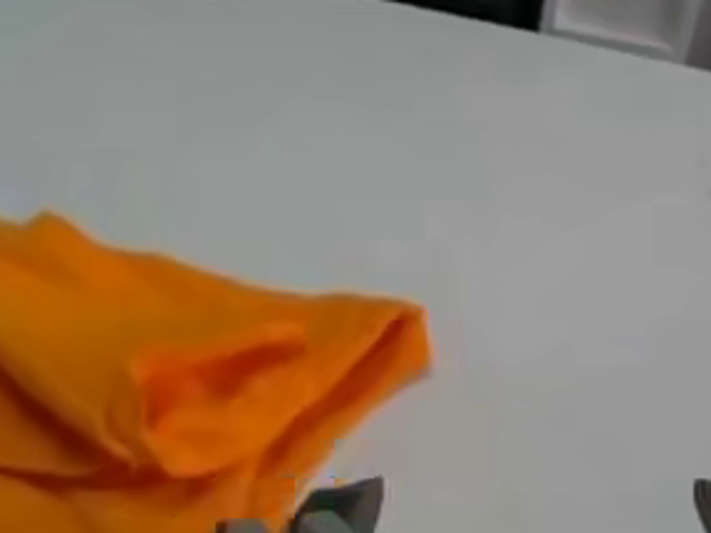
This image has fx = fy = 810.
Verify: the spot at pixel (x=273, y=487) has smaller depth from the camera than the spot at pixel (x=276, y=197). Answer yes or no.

yes

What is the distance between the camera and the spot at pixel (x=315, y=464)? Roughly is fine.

I'd say 33 cm.

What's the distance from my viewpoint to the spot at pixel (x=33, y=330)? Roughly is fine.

Maybe 37 cm.

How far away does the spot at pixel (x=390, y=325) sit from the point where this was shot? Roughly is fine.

Roughly 37 cm.

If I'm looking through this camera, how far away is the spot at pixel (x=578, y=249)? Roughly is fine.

Depth: 44 cm.

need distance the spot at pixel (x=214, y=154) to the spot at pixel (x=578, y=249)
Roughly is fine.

About 22 cm.

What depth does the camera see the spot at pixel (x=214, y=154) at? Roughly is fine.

Looks like 51 cm.

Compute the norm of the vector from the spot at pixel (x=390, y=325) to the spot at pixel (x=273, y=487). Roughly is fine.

Straight line: 9 cm.

